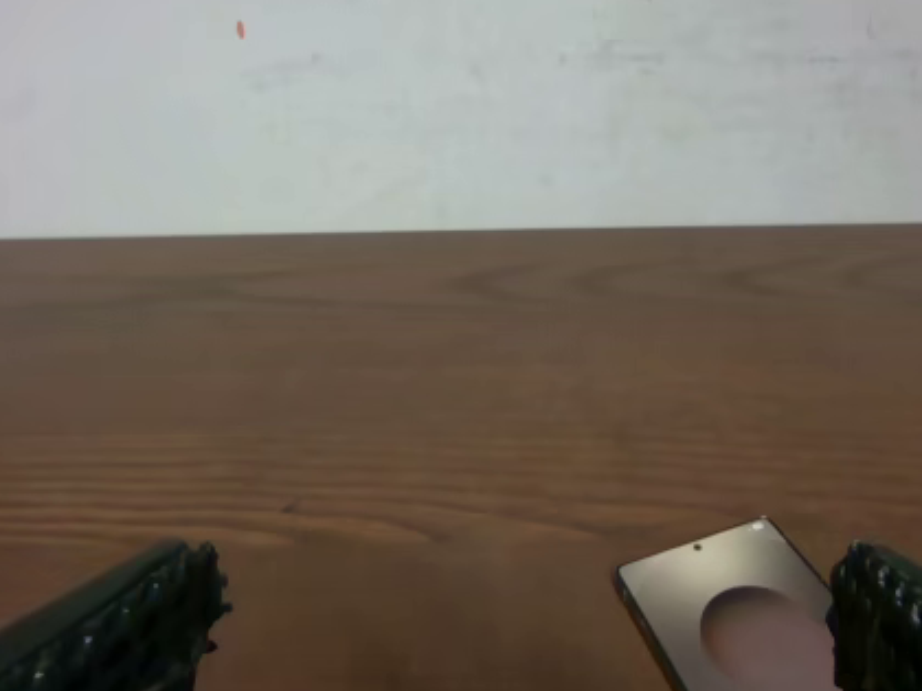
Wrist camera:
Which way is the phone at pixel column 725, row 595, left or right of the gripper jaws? right
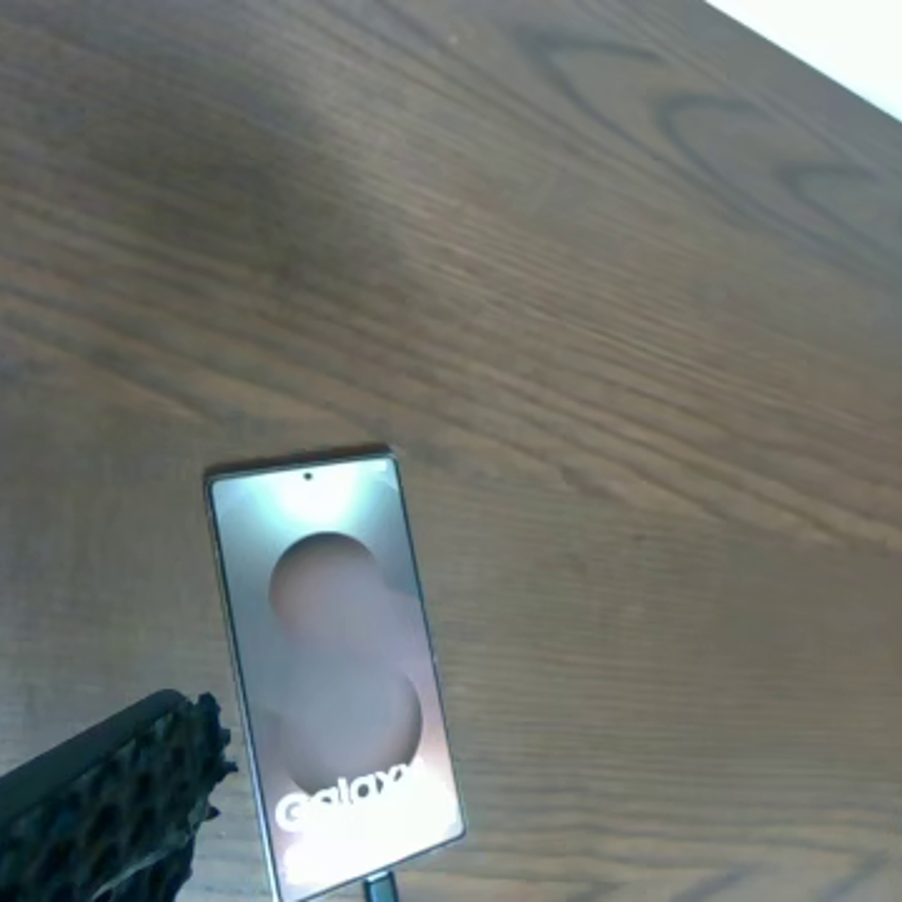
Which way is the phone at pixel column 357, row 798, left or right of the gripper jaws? left
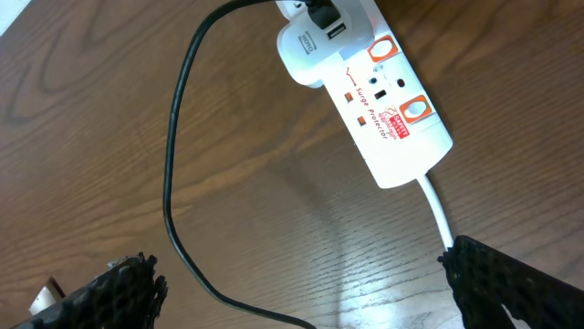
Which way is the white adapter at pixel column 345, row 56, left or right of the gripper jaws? right
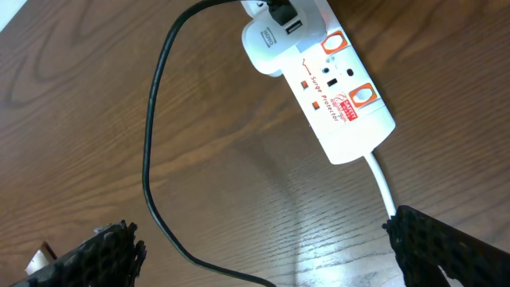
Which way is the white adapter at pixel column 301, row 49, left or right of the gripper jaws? right
